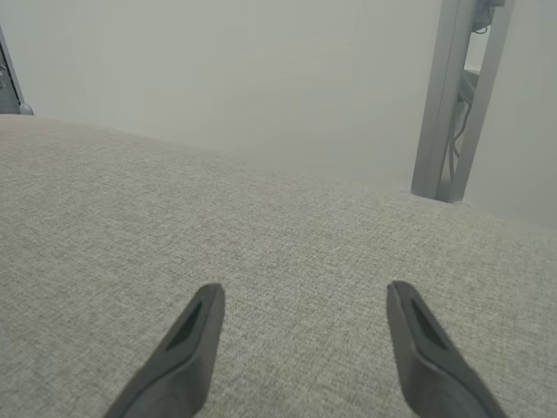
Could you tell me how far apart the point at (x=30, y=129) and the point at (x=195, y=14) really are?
~34.4 centimeters
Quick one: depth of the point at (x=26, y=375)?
~12.0 centimeters
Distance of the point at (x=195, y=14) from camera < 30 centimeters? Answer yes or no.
no
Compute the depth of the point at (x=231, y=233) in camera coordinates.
~19.8 centimeters
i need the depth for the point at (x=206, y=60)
~66.6 centimeters
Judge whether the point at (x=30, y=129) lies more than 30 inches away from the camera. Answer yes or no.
no
